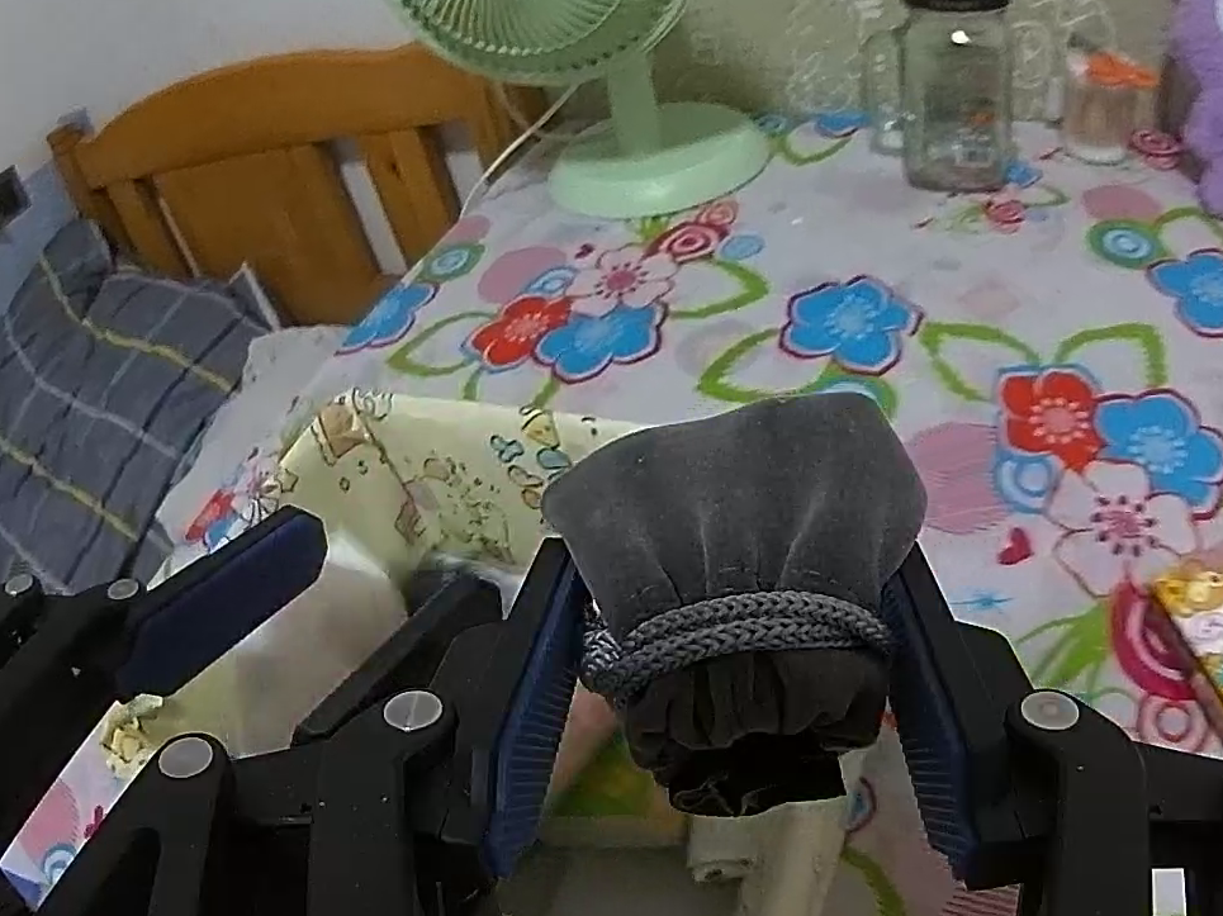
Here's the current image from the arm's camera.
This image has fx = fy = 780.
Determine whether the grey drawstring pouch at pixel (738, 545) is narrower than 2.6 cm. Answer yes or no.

No

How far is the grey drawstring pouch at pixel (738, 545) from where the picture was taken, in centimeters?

10.1

